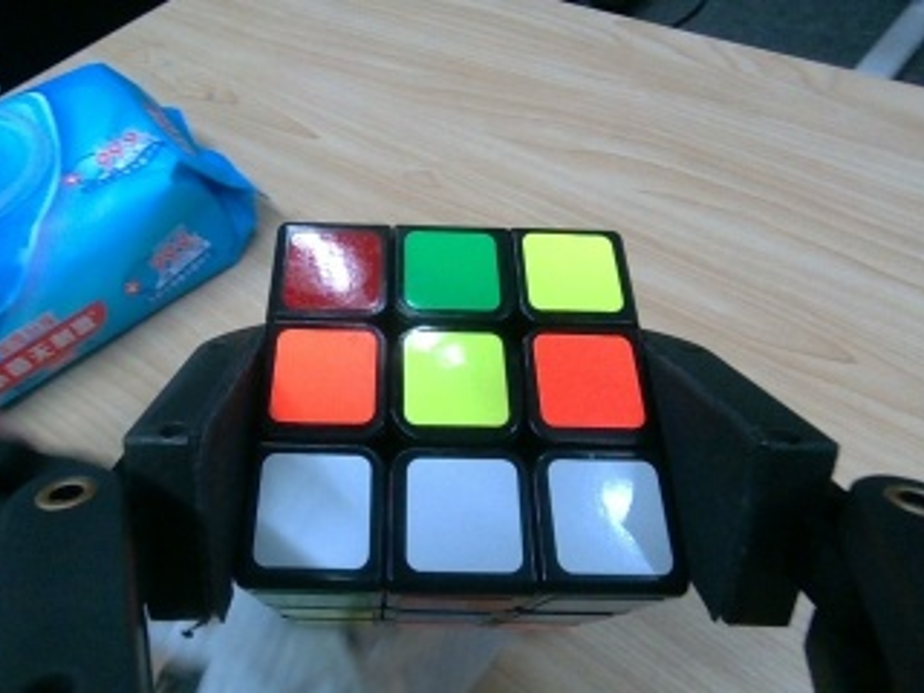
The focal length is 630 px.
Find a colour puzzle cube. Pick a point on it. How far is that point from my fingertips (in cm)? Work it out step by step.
Where the fingertips would meet: at (432, 382), depth ≈ 11.2 cm
Colour puzzle cube: at (457, 489), depth ≈ 8.7 cm
Ahead = object depth − fingertip depth = 8.7 − 11.2 = -2.5 cm
Right of the fingertips ≈ 0.2 cm
Down from the fingertips ≈ 1.3 cm
Distance = √(ahead² + right² + down²) = √((-2.5)² + 0.2² + 1.3²) = 2.8 cm
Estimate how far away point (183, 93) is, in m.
0.406
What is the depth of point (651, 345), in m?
0.098
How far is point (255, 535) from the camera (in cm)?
8.5
